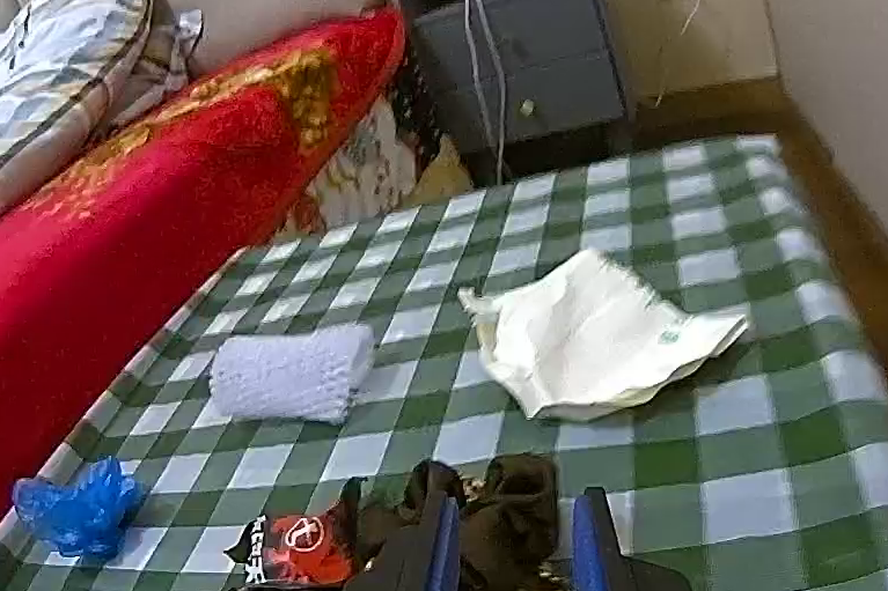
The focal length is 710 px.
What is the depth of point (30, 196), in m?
0.770
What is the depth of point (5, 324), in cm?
40.1
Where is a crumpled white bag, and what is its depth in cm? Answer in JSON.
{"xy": [595, 342], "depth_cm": 34.1}
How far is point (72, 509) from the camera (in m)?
0.313
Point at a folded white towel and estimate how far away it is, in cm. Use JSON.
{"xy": [294, 371], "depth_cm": 37.2}
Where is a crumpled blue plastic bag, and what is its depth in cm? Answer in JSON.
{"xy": [81, 502], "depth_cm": 31.9}
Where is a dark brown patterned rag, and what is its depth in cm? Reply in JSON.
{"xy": [501, 522], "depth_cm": 23.0}
